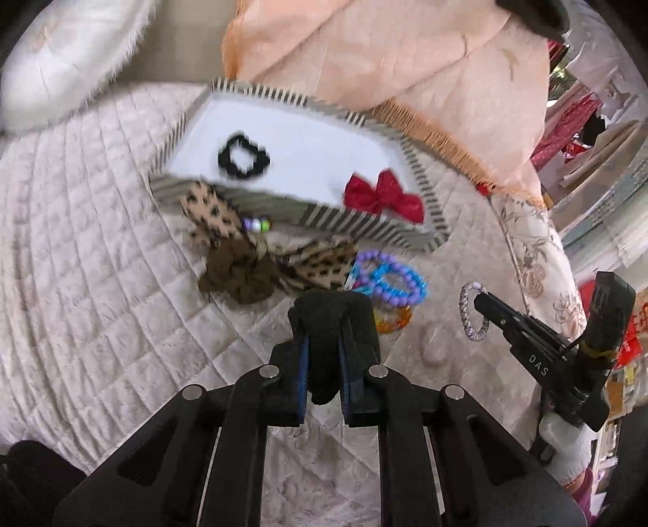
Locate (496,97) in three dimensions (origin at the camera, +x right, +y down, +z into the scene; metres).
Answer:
(0.375, -0.358, 0.342)

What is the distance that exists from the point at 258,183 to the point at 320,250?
0.378 ft

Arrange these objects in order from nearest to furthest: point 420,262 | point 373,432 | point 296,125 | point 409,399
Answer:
point 409,399 < point 373,432 < point 420,262 < point 296,125

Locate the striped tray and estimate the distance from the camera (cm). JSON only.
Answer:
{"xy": [283, 207], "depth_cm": 21.4}

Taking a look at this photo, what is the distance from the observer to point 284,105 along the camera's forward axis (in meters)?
0.324

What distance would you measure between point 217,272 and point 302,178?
0.159m

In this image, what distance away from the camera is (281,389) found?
70 mm

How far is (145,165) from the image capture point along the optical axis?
0.696 feet

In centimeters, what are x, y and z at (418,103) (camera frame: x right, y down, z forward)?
(18.0, -29.7, 36.3)

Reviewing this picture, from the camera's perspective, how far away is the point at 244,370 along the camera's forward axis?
6.52 inches

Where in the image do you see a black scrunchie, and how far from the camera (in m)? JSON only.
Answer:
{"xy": [243, 155], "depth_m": 0.257}

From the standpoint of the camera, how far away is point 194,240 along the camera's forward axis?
0.606ft

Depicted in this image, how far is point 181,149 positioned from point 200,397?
0.266m

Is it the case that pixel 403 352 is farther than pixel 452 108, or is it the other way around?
pixel 452 108

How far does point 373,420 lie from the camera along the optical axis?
0.063 metres

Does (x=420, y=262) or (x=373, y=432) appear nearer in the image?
(x=373, y=432)

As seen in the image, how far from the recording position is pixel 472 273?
335mm

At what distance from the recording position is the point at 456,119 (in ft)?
1.280

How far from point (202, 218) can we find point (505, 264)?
20.74 inches
